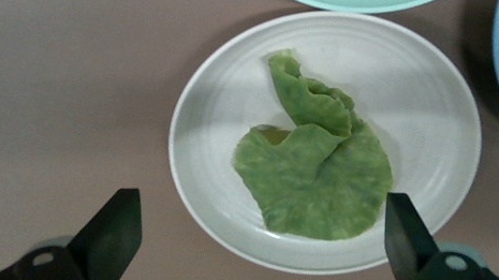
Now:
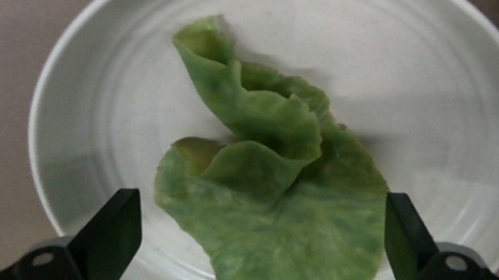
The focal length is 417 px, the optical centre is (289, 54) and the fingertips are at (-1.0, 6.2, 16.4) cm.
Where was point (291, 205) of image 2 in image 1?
[324, 172]
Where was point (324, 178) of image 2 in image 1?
[348, 153]
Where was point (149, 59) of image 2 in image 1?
[245, 73]
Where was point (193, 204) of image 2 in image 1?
[259, 170]
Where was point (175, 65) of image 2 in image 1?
[260, 77]
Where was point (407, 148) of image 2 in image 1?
[399, 135]
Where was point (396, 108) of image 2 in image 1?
[394, 110]
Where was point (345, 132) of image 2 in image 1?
[363, 124]
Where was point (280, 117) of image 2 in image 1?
[328, 111]
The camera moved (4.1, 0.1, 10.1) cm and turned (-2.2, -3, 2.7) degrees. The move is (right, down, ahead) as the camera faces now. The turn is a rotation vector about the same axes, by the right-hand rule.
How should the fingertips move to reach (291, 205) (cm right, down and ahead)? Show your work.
Same point in image 1: (324, 172)
Lens distortion: small
Corrected for the turn = (324, 172) rotated by (2.2, 3, -2.7) degrees = (351, 153)
Shift in x = 351 − 291 = 60 px
Pixels from centre = 351 − 289 = 62 px
Depth = (focal length × move right − pixels from centre × move ahead) / shift = (417 × 4.1 − 62 × 10.1) / 60 = (1709.7 − 626.2) / 60 = 1083.5 / 60 = 18.1 cm
Right of the camera = (x − centre x) × depth / focal length = (291 − 289) × 18.1 / 417 = 0.1 cm
Down from the camera = (y − centre y) × depth / focal length = (205 − 54) × 18.1 / 417 = 6.6 cm
Offset = (right, down, depth) − fingertips = (0.1, 6.6, 18.1) − (-1.0, 6.2, 16.4) = (1.1, 0.4, 1.7) cm
Between the fingers? no
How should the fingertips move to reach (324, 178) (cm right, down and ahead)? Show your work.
Same point in image 1: (348, 153)
Lens distortion: small
Corrected for the turn = (348, 153) rotated by (2.2, 3, -2.7) degrees = (374, 134)
Shift in x = 374 − 324 = 50 px
Pixels from centre = 374 − 289 = 85 px
Depth = (focal length × move right − pixels from centre × move ahead) / shift = (417 × 4.1 − 85 × 10.1) / 50 = (1709.7 − 858.5) / 50 = 851.2 / 50 = 17.0 cm
Right of the camera = (x − centre x) × depth / focal length = (324 − 289) × 17.0 / 417 = 1.4 cm
Down from the camera = (y − centre y) × depth / focal length = (178 − 54) × 17.0 / 417 = 5.1 cm
Offset = (right, down, depth) − fingertips = (1.4, 5.1, 17.0) − (-1.0, 6.2, 16.4) = (2.4, -1.1, 0.6) cm
Between the fingers? maybe
